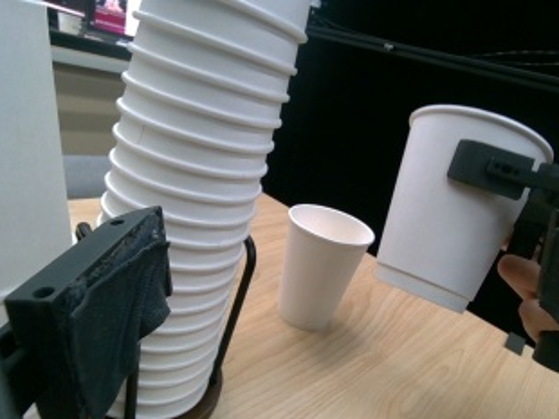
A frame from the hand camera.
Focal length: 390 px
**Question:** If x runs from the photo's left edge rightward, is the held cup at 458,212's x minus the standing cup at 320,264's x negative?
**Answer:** No.

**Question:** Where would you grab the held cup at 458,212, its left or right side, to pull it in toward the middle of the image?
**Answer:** Left.

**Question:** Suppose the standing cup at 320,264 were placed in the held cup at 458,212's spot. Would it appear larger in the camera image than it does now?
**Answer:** Yes.

